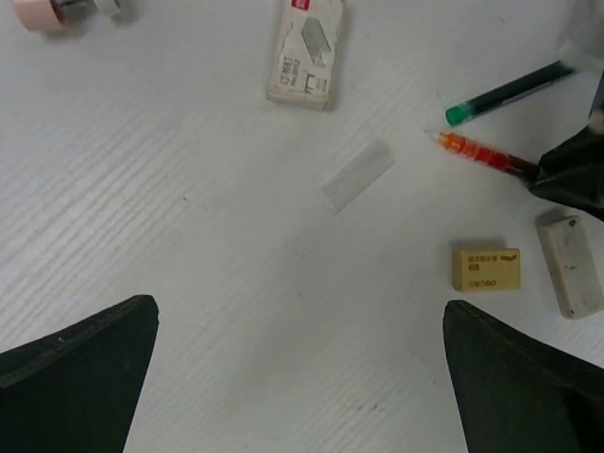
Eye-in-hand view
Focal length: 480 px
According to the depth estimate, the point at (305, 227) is 244 mm from the camera.
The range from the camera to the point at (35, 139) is 232 mm.
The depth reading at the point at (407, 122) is 250 mm.
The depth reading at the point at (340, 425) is 244 mm.
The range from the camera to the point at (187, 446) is 236 mm.
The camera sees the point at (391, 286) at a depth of 248 mm.
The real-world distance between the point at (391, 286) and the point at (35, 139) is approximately 190 mm.
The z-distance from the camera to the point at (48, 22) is 219 mm.
